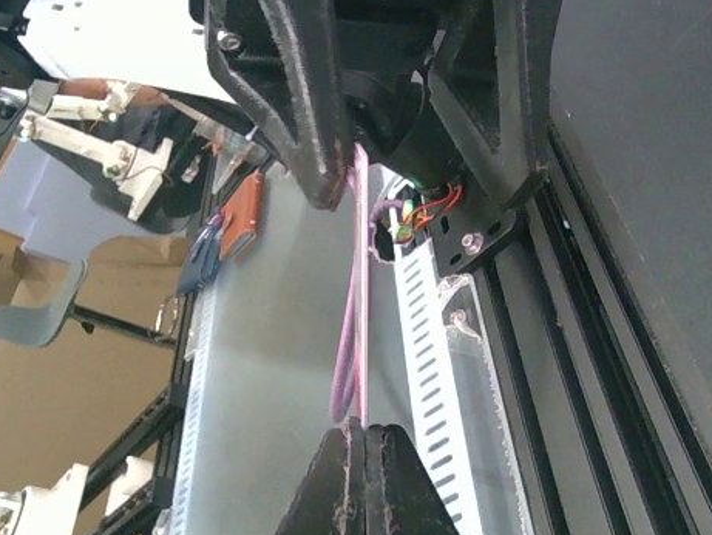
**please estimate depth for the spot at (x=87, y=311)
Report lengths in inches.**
Roughly 86.3 in.

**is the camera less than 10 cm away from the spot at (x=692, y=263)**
No.

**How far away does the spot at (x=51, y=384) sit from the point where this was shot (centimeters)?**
Roughly 261.1 cm.

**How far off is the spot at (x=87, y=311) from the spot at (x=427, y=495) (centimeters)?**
Roughly 234.5 cm.

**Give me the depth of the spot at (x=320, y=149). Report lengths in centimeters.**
Roughly 12.1 cm.

